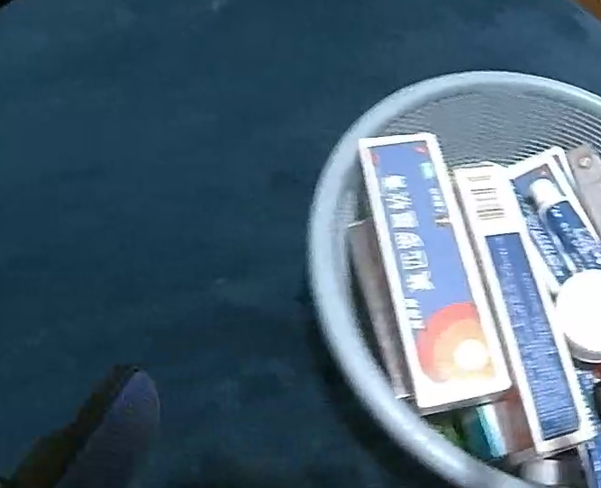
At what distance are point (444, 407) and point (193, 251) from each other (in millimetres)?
175

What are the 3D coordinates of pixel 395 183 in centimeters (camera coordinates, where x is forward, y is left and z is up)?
(24.6, -4.2, 2.7)

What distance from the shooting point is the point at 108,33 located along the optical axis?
41.8 centimetres

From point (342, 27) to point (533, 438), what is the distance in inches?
14.62

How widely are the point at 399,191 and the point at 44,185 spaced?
23.3 centimetres

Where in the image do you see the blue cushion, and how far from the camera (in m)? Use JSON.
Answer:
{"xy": [123, 157], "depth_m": 0.353}

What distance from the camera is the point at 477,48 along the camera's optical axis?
0.45 metres

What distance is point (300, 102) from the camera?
1.283ft

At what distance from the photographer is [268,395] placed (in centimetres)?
27.6

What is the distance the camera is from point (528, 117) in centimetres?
32.3

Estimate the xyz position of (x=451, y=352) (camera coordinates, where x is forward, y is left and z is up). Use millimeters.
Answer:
(206, -58, -43)

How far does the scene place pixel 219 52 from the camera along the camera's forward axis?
0.41 meters

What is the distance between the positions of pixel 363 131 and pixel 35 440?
0.24 meters

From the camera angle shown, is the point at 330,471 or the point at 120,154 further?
the point at 120,154

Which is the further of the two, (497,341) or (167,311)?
(167,311)

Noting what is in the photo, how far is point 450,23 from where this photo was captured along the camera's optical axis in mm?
464

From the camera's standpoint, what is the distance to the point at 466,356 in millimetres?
204

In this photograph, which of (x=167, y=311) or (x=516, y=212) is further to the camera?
(x=167, y=311)
